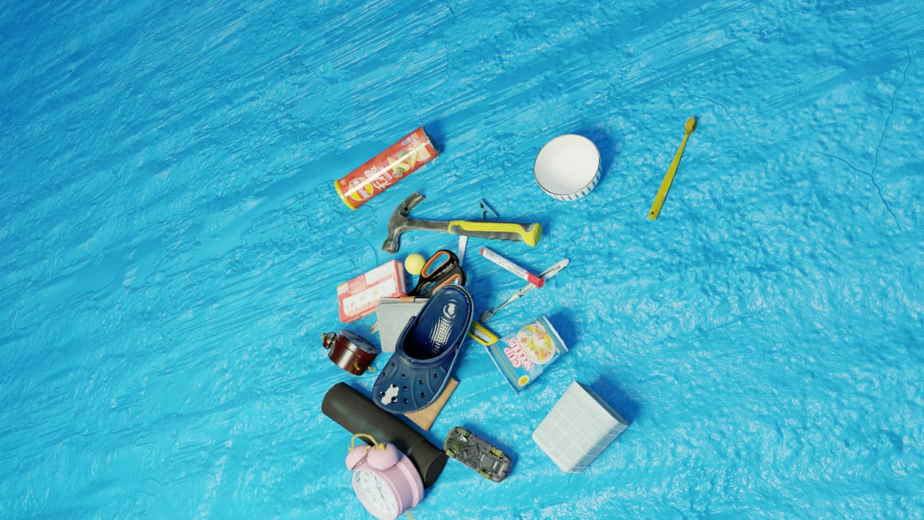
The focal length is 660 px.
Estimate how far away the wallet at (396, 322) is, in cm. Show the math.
Edge pixels: (420, 298), (384, 352)
Actual size across the line of sight ~ 11.8 cm
Size in pixels = sqrt((420 - 384)**2 + (352 - 298)**2) = 65 px
Distance = focal length * actual size / size in pixels = 660 * 11.8 / 65 = 119.8 cm
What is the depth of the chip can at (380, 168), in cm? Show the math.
Edge pixels: (340, 198), (432, 139)
Actual size across the line of sight ~ 21.9 cm
Size in pixels = sqrt((432 - 340)**2 + (198 - 139)**2) = 109 px
Distance = focal length * actual size / size in pixels = 660 * 21.9 / 109 = 132.6 cm
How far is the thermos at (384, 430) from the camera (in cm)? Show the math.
Edge pixels: (328, 390), (441, 473)
Actual size across the line of sight ~ 24.3 cm
Size in pixels = sqrt((441 - 328)**2 + (473 - 390)**2) = 140 px
Distance = focal length * actual size / size in pixels = 660 * 24.3 / 140 = 114.6 cm
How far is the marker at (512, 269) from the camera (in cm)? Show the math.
Edge pixels: (480, 249), (543, 284)
Actual size across the line of sight ~ 12.7 cm
Size in pixels = sqrt((543 - 480)**2 + (284 - 249)**2) = 72 px
Distance = focal length * actual size / size in pixels = 660 * 12.7 / 72 = 116.4 cm
